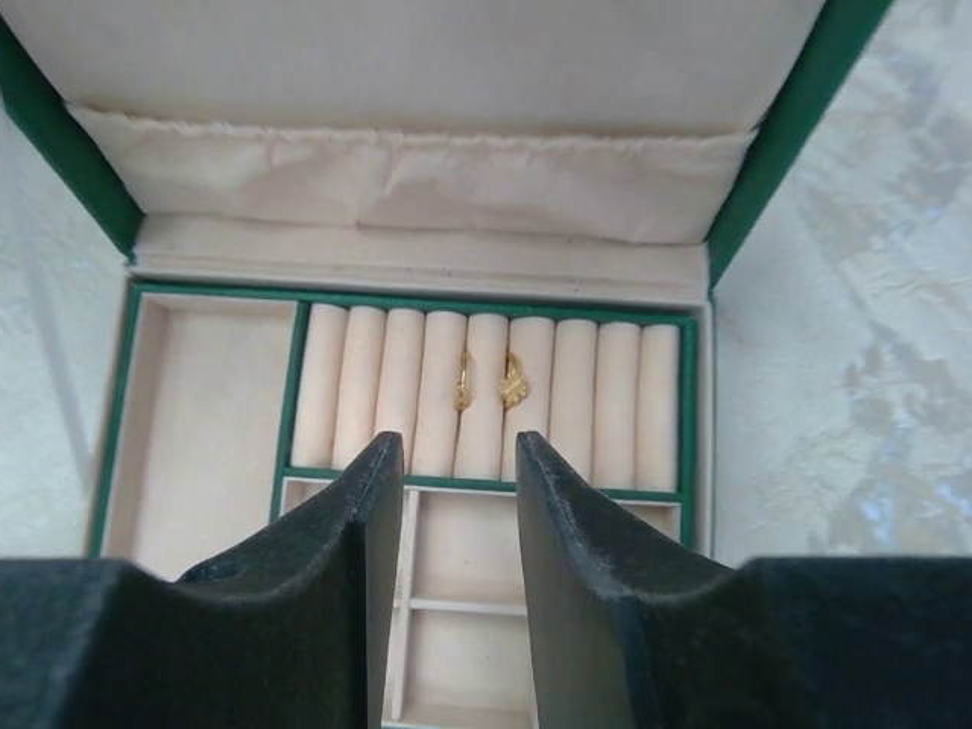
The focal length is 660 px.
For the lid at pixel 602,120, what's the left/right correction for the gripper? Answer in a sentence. To line the gripper up with the lid at pixel 602,120, it needs to move 4.3 centimeters to the right.
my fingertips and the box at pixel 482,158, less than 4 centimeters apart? Nope
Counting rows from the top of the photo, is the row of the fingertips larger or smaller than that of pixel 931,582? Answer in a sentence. The row number is smaller for the fingertips.
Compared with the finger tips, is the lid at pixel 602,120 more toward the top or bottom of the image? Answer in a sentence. The lid at pixel 602,120 is closer to the top edge than the finger tips.
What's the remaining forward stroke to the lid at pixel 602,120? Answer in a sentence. Ignoring sideways offset, the lid at pixel 602,120 is ahead of the fingertips along the gripper's axis by 10.4 centimeters.
